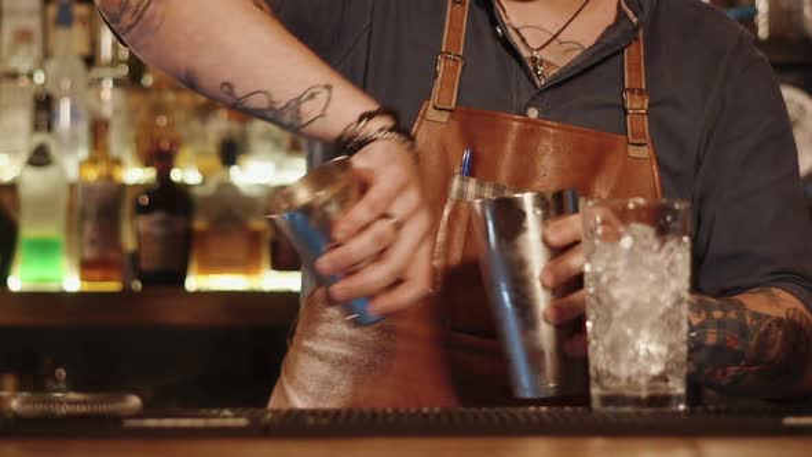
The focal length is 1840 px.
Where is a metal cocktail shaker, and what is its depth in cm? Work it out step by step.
Location: (526, 291)
Opposite edges: (509, 197), (548, 395)
Size in the image = sqrt((548 - 509)^2 + (395 - 197)^2) = 202 px
Physical size: about 15.7 cm
Depth = focal length * physical size / size in the image = 1840 * 15.7 / 202 = 143.0 cm
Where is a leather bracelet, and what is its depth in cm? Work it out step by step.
Location: (368, 138)
Opposite edges: (336, 139), (408, 131)
Size in the image = sqrt((408 - 336)^2 + (139 - 131)^2) = 72 px
Physical size: about 5.9 cm
Depth = focal length * physical size / size in the image = 1840 * 5.9 / 72 = 150.8 cm
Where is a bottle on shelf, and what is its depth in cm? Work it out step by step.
Location: (41, 211)
Opposite edges: (40, 289), (44, 91)
Size in the image = sqrt((44 - 40)^2 + (289 - 91)^2) = 198 px
Physical size: about 31.0 cm
Depth = focal length * physical size / size in the image = 1840 * 31.0 / 198 = 288.1 cm
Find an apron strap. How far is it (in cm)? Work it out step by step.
Location: (636, 99)
Opposite edges: (637, 33), (639, 157)
Size in the image = sqrt((639 - 637)^2 + (157 - 33)^2) = 124 px
Physical size: about 12.9 cm
Depth = focal length * physical size / size in the image = 1840 * 12.9 / 124 = 191.4 cm
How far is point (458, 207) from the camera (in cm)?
184.0
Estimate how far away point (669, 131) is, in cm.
193.3
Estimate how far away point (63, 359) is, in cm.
316.5
